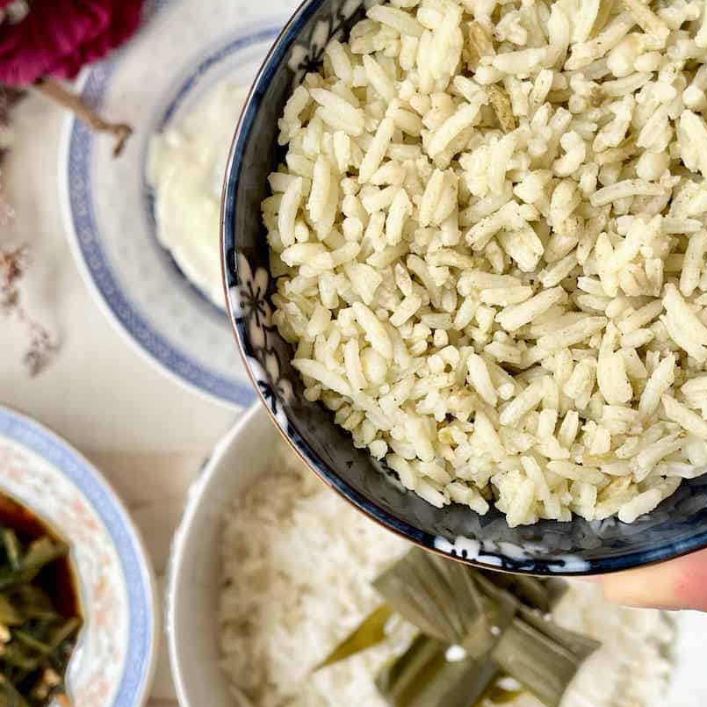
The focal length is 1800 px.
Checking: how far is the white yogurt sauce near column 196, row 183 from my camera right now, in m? It's 0.616 m away.
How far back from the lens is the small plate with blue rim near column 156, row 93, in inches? The camera is 24.4 in from the small plate with blue rim near column 156, row 93.
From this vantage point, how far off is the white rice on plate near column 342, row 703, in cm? Around 60.0 cm.
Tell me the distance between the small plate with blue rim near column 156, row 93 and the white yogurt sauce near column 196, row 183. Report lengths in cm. About 3.4 cm.
